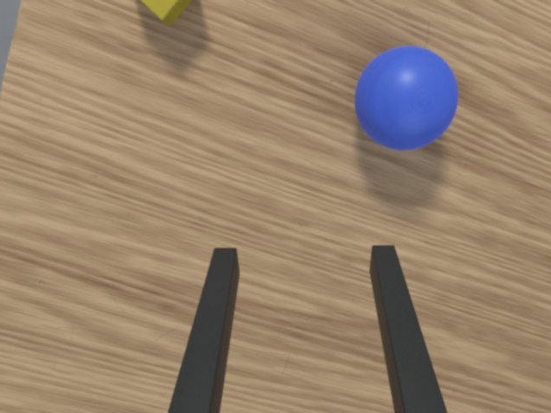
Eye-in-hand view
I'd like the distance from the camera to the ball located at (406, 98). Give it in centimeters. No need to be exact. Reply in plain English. The camera sees the ball located at (406, 98) at a depth of 22 centimeters.
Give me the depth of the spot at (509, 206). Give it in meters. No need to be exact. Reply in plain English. In this image, the depth of the spot at (509, 206) is roughly 0.30 meters.
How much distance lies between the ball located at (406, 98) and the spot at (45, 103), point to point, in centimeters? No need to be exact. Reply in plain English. Measured point to point, the ball located at (406, 98) and the spot at (45, 103) are 20 centimeters apart.
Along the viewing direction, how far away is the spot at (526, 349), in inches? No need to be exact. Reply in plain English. Seen from the camera, the spot at (526, 349) lies at a depth of 13 inches.
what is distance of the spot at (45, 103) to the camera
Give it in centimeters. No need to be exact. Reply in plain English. The spot at (45, 103) appears at a camera distance of 27 centimeters.
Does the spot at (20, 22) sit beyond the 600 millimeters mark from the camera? No
